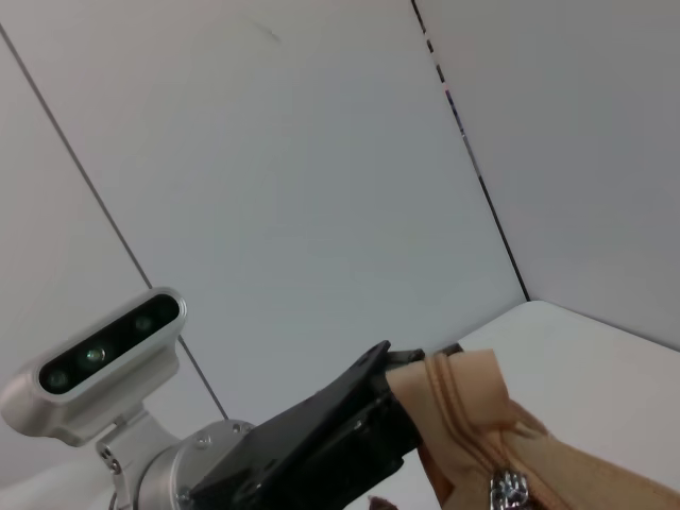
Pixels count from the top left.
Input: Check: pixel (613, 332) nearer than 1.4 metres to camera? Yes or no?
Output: Yes
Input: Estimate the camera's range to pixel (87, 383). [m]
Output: 0.300 metres
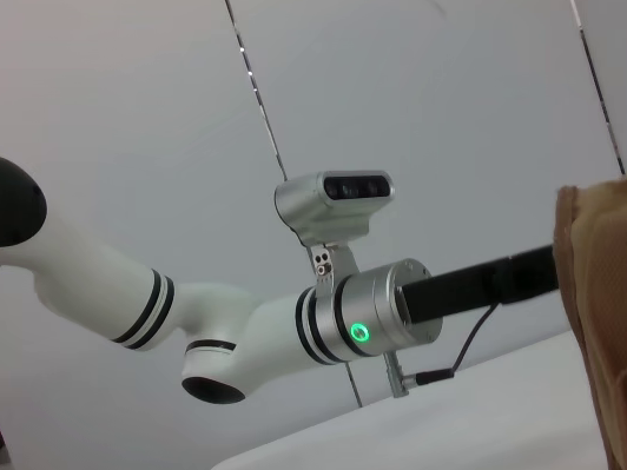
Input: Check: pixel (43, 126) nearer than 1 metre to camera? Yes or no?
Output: Yes
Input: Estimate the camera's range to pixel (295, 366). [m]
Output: 0.515 metres
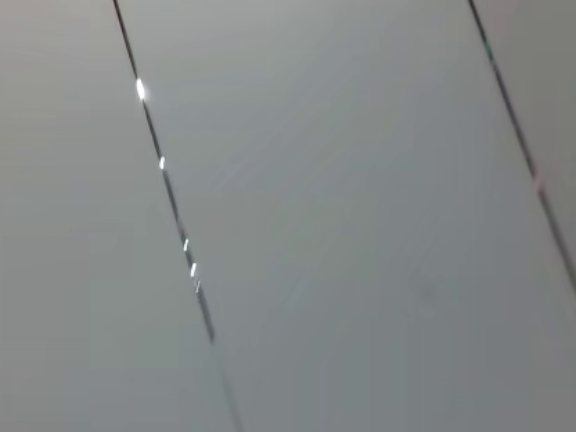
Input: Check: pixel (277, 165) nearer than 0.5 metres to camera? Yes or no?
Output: No
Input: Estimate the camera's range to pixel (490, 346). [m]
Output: 0.783 metres
